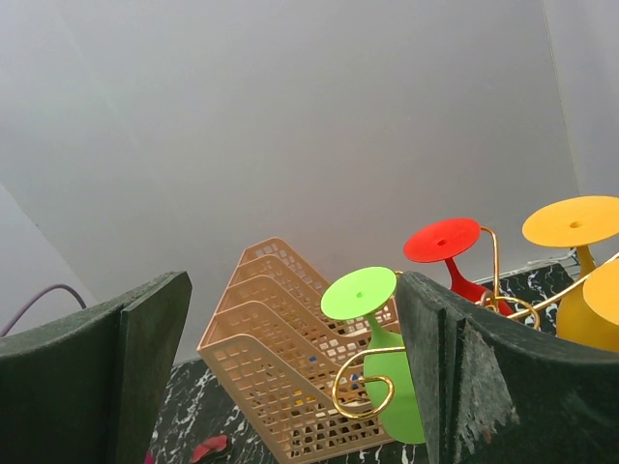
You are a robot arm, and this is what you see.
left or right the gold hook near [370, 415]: right
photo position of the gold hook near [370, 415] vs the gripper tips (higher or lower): lower
